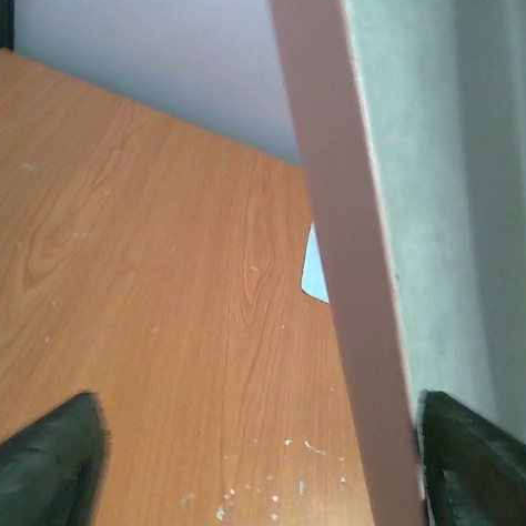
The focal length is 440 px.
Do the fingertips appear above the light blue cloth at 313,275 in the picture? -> No
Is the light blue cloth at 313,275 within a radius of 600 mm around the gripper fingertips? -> Yes
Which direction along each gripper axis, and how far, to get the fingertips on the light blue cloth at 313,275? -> 63 mm to the right, then 153 mm down, then 376 mm forward
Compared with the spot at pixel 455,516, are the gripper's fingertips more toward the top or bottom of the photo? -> Top
